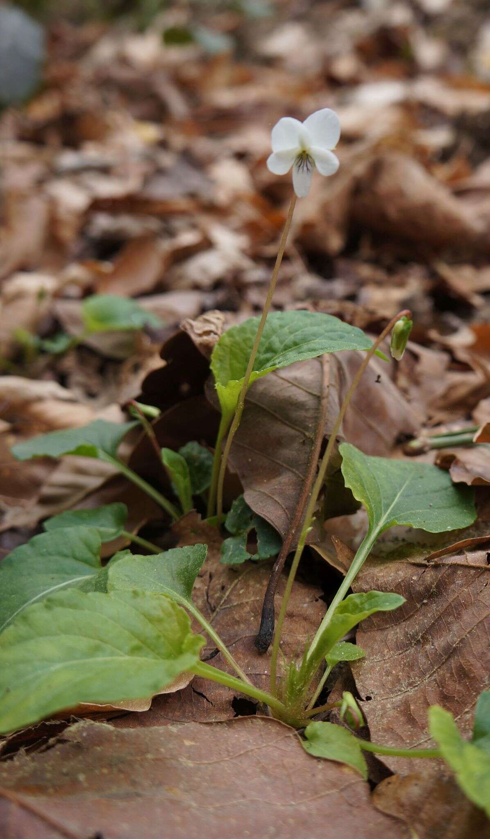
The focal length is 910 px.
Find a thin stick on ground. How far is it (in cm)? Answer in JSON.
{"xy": [295, 522], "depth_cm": 16.7}
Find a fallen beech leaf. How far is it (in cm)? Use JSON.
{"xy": [297, 426], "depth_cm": 18.0}
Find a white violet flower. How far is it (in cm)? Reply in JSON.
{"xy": [305, 148], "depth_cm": 15.1}
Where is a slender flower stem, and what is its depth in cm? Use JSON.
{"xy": [314, 501], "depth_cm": 15.8}
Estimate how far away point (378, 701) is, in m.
0.150
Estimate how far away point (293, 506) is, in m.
0.171
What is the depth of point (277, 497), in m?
0.173
